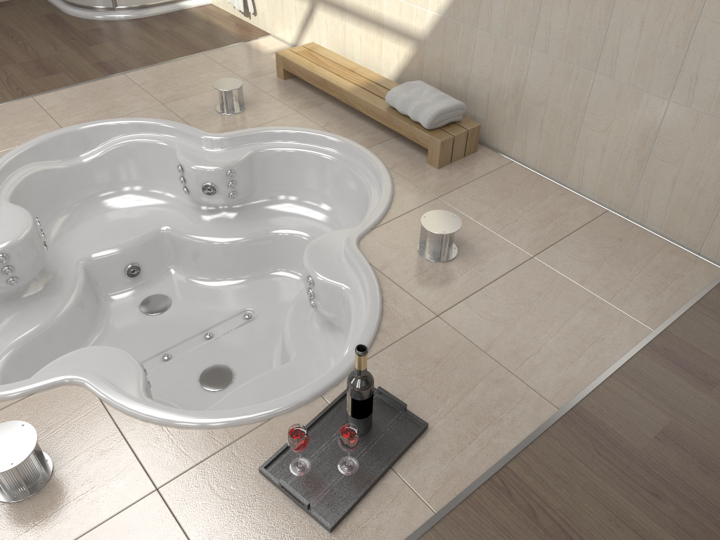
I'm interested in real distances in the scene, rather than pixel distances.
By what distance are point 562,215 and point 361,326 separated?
3.32ft

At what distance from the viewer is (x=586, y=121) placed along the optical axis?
8.18ft

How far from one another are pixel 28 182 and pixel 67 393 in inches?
56.0

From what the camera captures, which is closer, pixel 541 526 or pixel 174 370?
pixel 541 526

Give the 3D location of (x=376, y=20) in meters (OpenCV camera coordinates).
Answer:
(0.08, -1.28, 3.21)

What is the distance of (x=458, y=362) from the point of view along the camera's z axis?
6.27 feet

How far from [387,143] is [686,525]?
1997 mm

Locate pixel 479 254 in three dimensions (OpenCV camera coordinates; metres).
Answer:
(0.44, -0.06, 2.32)

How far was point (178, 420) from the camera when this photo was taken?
5.60ft

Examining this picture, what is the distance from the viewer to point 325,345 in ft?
8.09

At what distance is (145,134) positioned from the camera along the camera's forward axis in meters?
3.07

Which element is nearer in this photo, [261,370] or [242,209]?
[261,370]

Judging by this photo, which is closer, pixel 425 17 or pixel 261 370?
pixel 261 370

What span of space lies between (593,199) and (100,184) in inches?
92.5

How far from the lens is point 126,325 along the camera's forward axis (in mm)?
2893

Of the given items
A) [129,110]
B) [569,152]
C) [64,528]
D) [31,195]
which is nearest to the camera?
[64,528]

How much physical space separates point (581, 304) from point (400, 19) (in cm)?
174

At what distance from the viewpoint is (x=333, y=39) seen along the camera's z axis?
3.55 m

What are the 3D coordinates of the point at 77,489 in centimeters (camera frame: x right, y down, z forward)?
(-71, 55, 157)

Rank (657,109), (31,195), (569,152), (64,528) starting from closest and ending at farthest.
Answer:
(64,528) → (657,109) → (569,152) → (31,195)

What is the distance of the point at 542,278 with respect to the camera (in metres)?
2.22

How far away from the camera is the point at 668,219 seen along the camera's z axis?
2.39 metres

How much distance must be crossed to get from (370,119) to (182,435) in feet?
6.45
